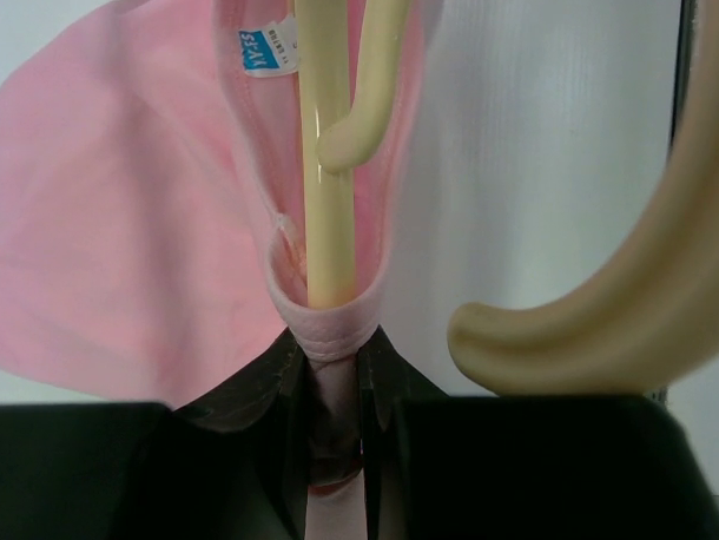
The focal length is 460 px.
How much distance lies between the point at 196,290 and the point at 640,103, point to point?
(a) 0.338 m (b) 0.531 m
a
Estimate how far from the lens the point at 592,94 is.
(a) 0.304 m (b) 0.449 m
a
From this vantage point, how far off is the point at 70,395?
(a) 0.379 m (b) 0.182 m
a
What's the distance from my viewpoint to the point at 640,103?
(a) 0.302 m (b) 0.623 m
a
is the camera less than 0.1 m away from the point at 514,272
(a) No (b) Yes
a
